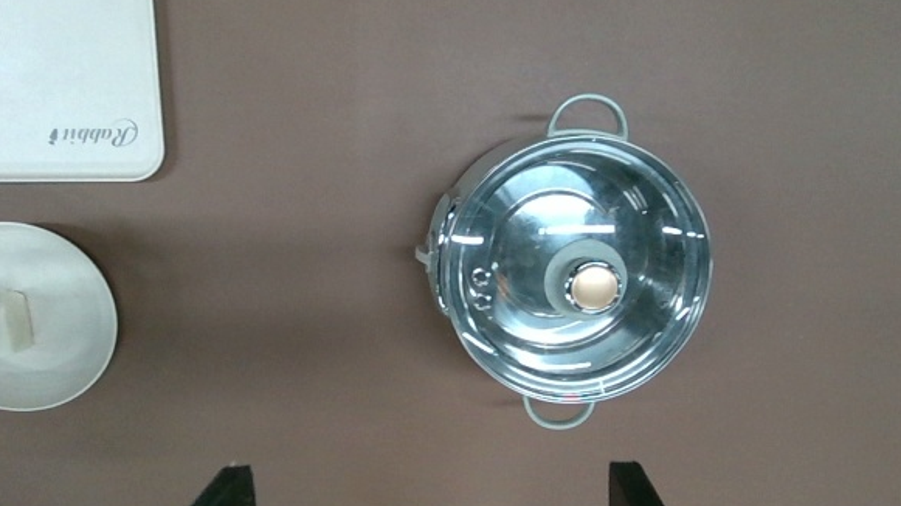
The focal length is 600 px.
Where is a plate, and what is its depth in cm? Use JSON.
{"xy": [58, 348], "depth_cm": 63.4}
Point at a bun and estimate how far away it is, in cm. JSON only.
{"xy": [5, 318], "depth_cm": 61.4}
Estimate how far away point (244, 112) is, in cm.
61.0
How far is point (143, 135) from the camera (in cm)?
60.4
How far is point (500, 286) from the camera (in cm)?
60.9
